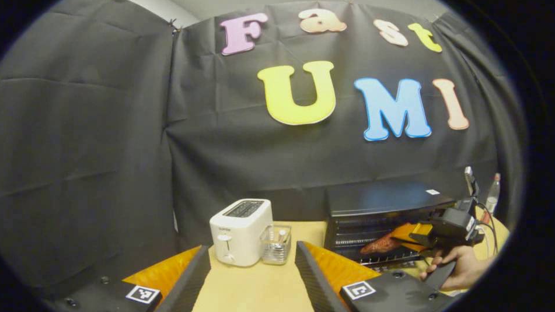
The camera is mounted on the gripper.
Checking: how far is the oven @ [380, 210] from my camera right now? 37.4 centimetres
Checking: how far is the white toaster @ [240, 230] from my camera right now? 45.1 centimetres
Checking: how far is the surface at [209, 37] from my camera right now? 85.6 centimetres
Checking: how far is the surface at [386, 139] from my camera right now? 73.1 centimetres
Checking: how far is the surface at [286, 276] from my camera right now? 42.5 centimetres
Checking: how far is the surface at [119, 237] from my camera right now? 46.4 centimetres
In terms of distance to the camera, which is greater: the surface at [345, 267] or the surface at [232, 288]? the surface at [232, 288]
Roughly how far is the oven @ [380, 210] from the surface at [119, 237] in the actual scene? 88.3 centimetres
